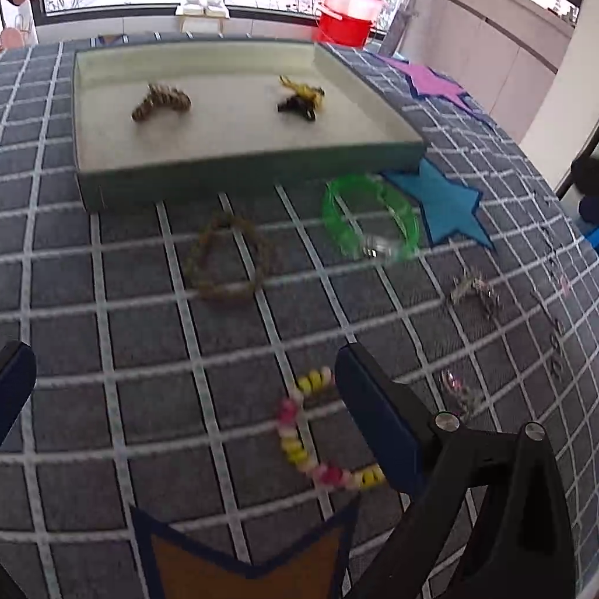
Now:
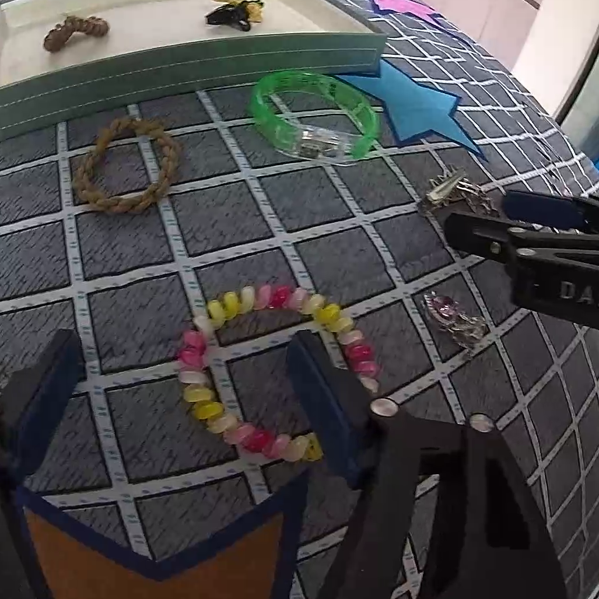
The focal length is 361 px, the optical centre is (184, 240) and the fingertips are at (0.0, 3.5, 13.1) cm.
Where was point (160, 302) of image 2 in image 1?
[262, 376]
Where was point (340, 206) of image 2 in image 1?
[387, 302]
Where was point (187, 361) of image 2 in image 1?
[283, 420]
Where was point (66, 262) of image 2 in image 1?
[184, 340]
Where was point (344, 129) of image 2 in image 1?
[392, 235]
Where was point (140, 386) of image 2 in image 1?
[248, 439]
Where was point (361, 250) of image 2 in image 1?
[400, 338]
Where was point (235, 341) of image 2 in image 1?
[314, 406]
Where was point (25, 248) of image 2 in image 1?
[144, 324]
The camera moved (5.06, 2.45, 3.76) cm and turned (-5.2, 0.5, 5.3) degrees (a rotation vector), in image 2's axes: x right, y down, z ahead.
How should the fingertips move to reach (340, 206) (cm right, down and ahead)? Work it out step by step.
Match in image 1: (387, 302)
Lens distortion: too large to triangulate
Depth by eye ≈ 15.8 cm
Right of the camera ≈ 7.4 cm
Down from the camera ≈ -1.6 cm
From the fingertips = (right, down, depth) - fingertips = (7.4, -1.6, 15.8) - (0.0, 3.5, 13.1) = (7.4, -5.1, 2.7) cm
Would closing now pinch that exact spot? no
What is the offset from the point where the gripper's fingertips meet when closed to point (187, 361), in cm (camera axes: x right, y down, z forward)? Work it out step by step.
Match in image 1: (283, 420)
Lens distortion: too large to triangulate
Depth by eye ≈ 11.4 cm
Right of the camera ≈ 0.1 cm
Down from the camera ≈ 4.0 cm
From the fingertips = (right, down, depth) - fingertips = (0.1, 4.0, 11.4) - (0.0, 3.5, 13.1) = (0.1, 0.5, -1.7) cm
Would closing now pinch that exact spot? yes
